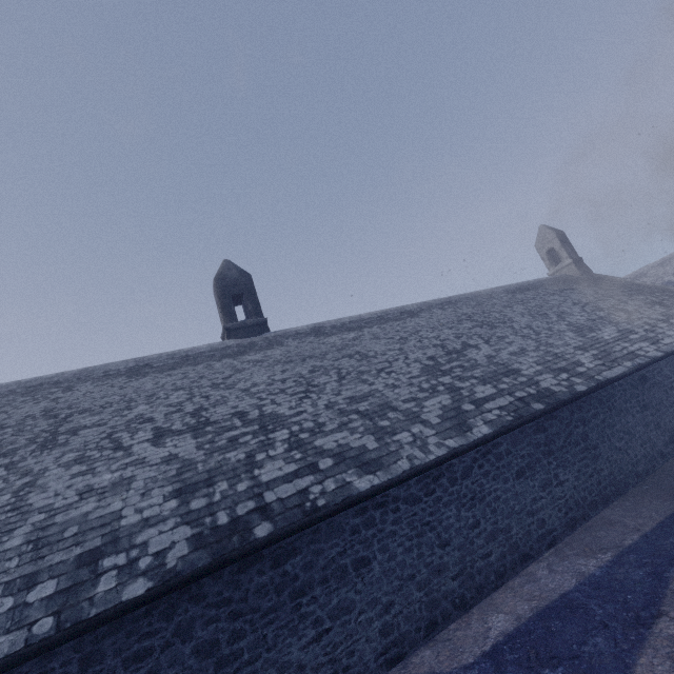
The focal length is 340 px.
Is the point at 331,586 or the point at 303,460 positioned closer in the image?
the point at 331,586

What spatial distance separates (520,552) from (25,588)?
9.46 m

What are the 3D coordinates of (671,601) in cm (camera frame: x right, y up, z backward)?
(531, -420, -535)

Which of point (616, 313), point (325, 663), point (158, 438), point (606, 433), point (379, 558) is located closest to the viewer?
point (325, 663)

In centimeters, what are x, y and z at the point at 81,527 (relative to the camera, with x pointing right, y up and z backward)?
(-470, -350, -621)

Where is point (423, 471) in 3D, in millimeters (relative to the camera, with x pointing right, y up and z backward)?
(1925, -2974, -7465)

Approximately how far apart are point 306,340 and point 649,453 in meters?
12.2

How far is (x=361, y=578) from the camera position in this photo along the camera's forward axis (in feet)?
21.1

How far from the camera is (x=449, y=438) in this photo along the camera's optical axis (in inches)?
327

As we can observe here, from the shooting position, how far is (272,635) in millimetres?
5648

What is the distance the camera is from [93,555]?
5.73m

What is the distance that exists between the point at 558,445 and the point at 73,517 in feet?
37.6

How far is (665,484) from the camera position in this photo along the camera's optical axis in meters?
9.11

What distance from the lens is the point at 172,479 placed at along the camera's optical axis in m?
7.20

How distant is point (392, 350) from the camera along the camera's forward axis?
1320cm

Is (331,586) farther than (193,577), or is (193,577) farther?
(331,586)

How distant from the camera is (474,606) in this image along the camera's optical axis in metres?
6.94

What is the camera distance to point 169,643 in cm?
518

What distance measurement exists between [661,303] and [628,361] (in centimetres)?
918

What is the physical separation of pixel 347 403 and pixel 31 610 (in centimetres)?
715

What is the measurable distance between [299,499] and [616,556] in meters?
6.59

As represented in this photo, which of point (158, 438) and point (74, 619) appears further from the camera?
point (158, 438)

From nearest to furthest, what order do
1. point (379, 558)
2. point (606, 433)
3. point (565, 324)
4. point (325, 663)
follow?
point (325, 663) < point (379, 558) < point (606, 433) < point (565, 324)
